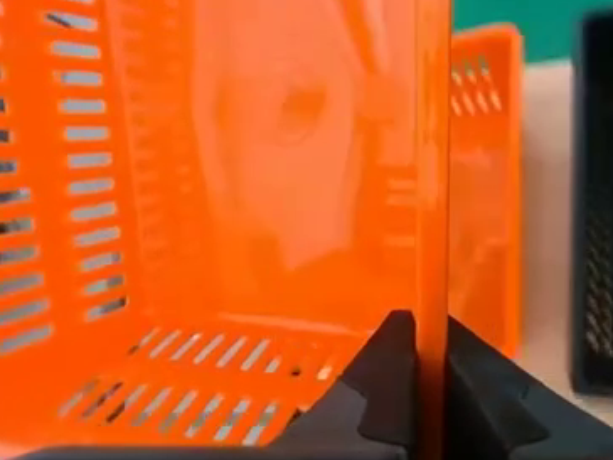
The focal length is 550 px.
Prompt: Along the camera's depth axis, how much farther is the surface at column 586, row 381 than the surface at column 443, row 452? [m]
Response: approx. 0.090 m

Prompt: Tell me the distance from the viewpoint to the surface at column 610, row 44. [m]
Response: approx. 0.220 m

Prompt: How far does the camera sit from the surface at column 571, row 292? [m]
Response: approx. 0.186 m

